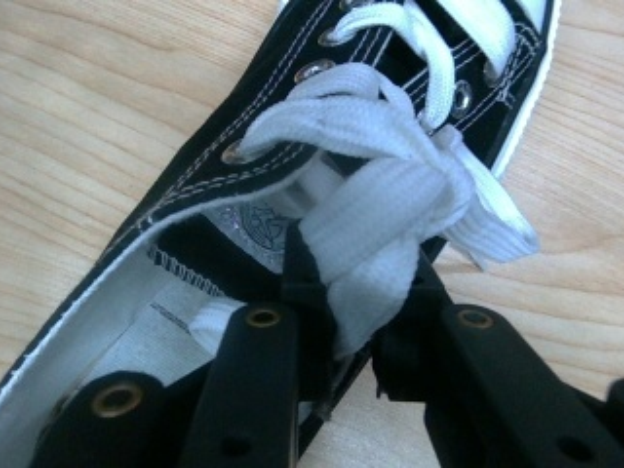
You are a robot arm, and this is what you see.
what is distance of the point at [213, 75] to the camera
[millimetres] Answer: 159
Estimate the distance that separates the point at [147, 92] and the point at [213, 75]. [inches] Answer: 1
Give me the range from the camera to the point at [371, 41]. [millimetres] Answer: 115
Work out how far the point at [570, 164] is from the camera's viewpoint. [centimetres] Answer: 17
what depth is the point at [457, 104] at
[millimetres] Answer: 129
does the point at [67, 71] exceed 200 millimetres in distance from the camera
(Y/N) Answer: N
